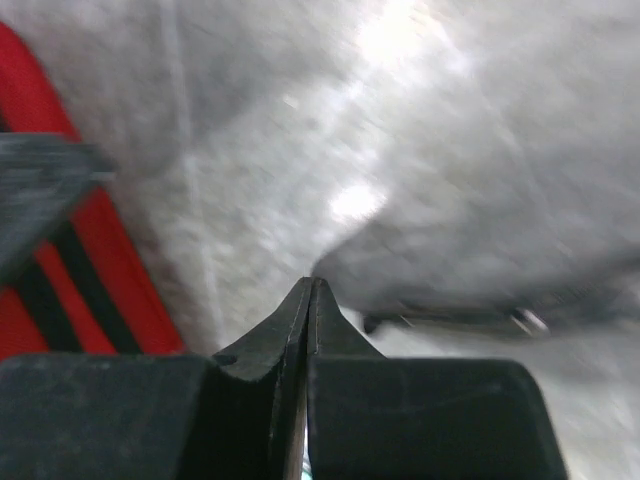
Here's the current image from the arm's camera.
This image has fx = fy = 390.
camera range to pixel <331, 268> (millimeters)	145
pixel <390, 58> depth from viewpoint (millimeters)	104
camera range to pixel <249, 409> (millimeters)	47
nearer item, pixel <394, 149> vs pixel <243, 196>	pixel <394, 149>
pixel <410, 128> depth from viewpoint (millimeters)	109
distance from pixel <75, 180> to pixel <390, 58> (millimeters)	108
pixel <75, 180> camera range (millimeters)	130
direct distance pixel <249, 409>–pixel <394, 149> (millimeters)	86
